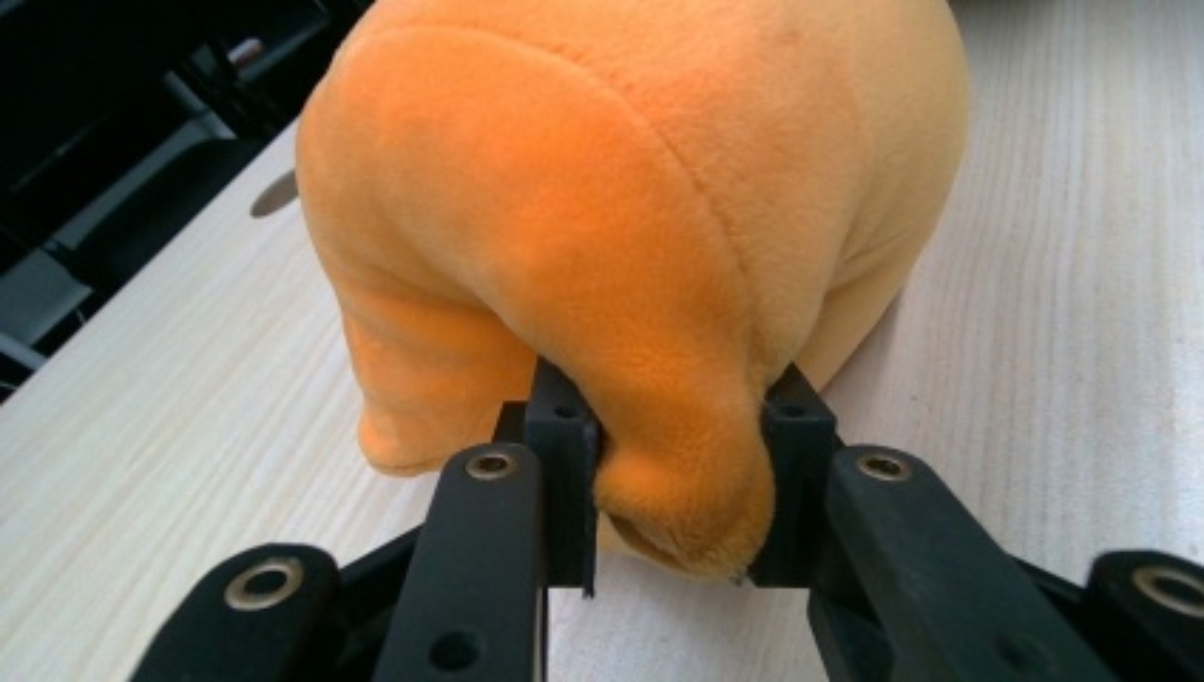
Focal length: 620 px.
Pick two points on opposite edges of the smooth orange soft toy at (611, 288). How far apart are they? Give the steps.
Real span ≈ 9.9 cm
Edges: (336, 288), (898, 288)
Span in the image = 898 - 336 = 562 px
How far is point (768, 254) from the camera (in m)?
0.07
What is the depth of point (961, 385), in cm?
13.0
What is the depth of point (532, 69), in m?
0.07
